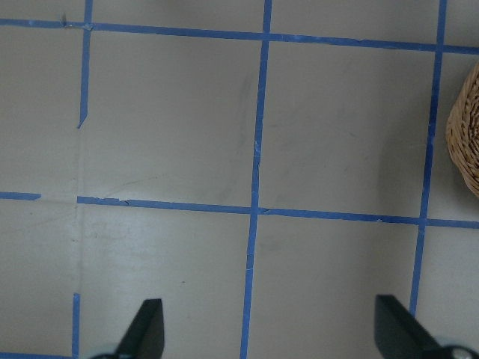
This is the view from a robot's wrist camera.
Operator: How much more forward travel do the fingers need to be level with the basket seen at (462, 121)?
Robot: 0.257 m
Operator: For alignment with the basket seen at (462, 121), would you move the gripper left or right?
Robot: right
